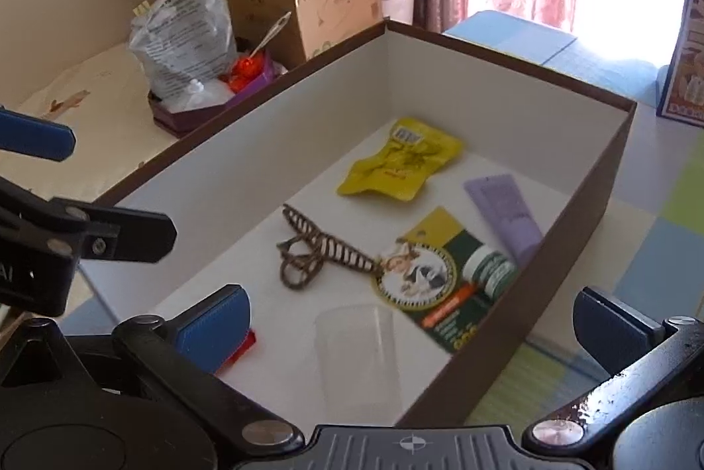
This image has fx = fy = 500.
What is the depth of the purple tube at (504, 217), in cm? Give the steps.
Actual span: about 3.7 cm
Edge pixels: (489, 227), (526, 204)
Span in the image = sqrt((526 - 489)^2 + (227 - 204)^2) = 44 px
Depth = focal length * actual span / span in the image = 500 * 3.7 / 44 = 42.0 cm
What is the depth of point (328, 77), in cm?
42.1
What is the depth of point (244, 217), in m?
0.394
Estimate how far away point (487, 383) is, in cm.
28.5
